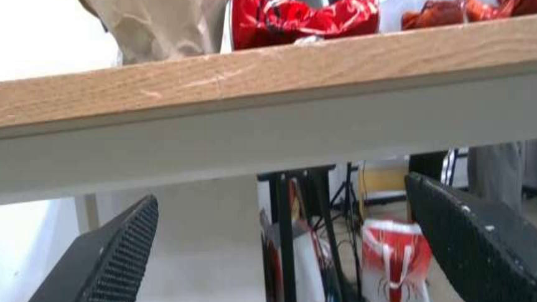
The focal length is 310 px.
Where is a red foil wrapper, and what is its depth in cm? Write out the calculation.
Location: (263, 22)
Edge pixels: (231, 22), (378, 4)
Span in the image = √((378 − 231)² + (22 − 4)²) = 148 px
Actual span ≈ 12.6 cm
Distance = focal length × actual span / span in the image = 310 × 12.6 / 148 = 26.4 cm
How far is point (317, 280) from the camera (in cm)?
115.2
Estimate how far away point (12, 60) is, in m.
0.83
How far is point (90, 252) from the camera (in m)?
0.08
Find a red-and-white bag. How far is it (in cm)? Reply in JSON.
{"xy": [396, 250], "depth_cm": 131.6}
